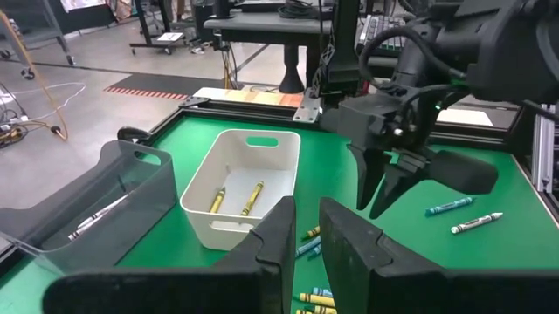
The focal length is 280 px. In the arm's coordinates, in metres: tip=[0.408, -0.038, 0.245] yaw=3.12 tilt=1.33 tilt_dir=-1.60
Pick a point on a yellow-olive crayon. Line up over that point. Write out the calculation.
Yellow-olive crayon: pixel (258, 187)
Going straight down, the gripper lands: below the picture
Error right in the picture ≈ -0.048 m
Error up in the picture ≈ 0.287 m
Picture right, in the arm's axes = (cos(yaw), sin(yaw)) = (cos(3.12), sin(3.12)) = (-1.000, 0.022)
Picture up, in the arm's axes = (-sin(yaw), cos(yaw)) = (-0.022, -1.000)
Move = error right × picture right + error up × picture up = -0.048 × (-1.000, 0.022) + 0.287 × (-0.022, -1.000) = (0.042, -0.288) m
New position = tip + move = (0.408, -0.038) + (0.042, -0.288) = (0.450, -0.326) m
Length of the move = √(0.042² + (-0.288)²) = 0.291 m
Lined up already (within 0.02 m)? 0.291 ≥ 0.02, so no
